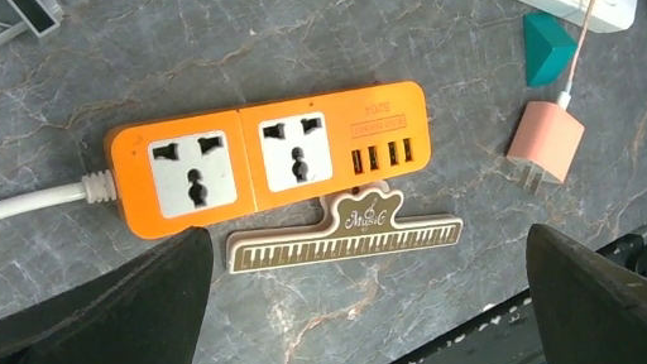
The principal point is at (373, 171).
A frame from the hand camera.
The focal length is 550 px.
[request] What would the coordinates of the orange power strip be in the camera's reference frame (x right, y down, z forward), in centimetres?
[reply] (-7.0, -0.2, 24.5)
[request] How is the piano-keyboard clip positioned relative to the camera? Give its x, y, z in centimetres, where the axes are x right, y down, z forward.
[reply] (-0.8, 3.4, 30.7)
